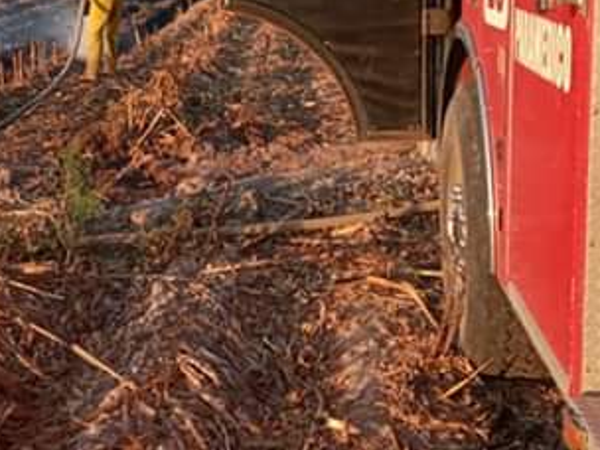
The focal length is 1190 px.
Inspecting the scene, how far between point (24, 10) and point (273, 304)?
924 inches

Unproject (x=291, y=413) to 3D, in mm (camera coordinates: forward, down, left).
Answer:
(4577, 719, 36)

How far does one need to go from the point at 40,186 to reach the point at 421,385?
180 inches

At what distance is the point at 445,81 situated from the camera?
5.33 meters

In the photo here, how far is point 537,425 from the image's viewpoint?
15.0ft

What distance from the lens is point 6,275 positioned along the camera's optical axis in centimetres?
588

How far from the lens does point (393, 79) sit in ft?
19.5

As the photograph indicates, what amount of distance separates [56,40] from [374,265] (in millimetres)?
15994

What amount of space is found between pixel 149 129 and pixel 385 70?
169 inches

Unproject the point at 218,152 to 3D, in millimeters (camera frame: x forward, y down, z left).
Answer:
(9567, -581, 661)

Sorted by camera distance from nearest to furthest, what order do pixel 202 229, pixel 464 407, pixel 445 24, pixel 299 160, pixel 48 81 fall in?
pixel 464 407
pixel 445 24
pixel 202 229
pixel 299 160
pixel 48 81

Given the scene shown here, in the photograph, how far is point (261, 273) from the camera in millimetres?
6074

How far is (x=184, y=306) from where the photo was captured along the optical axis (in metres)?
5.40

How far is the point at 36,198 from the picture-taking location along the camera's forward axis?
26.2 ft

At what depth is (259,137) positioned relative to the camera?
10451 millimetres

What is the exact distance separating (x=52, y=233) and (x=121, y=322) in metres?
1.09

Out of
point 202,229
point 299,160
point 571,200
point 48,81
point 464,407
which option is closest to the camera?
point 571,200

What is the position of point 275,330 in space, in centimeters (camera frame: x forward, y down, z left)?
(540, 48, 11)

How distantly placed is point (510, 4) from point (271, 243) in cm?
311

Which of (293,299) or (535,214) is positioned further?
(293,299)

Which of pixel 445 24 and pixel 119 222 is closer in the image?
pixel 445 24

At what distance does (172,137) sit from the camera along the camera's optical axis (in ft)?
32.2
